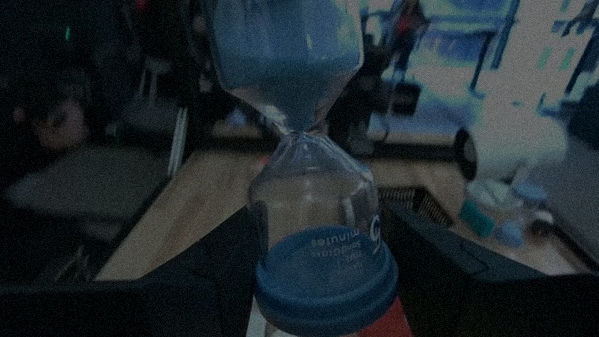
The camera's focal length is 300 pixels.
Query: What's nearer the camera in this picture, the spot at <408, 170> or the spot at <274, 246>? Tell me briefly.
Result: The spot at <274, 246>, by the look of it.
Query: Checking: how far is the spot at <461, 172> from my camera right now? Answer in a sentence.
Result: It's 23.7 inches away.
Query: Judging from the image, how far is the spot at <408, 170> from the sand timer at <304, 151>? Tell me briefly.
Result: About 26.4 inches.
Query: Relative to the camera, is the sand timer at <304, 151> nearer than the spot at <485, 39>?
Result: Yes
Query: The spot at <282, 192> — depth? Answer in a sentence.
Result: That's 3.2 inches.
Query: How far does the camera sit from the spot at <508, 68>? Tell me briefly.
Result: About 156.0 inches from the camera.
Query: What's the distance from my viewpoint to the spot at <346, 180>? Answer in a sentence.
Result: That's 3.2 inches.
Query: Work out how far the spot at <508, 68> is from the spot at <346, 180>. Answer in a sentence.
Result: My estimate is 193.9 inches.
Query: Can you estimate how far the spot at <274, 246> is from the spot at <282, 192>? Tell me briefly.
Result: Around 0.6 inches, point to point.
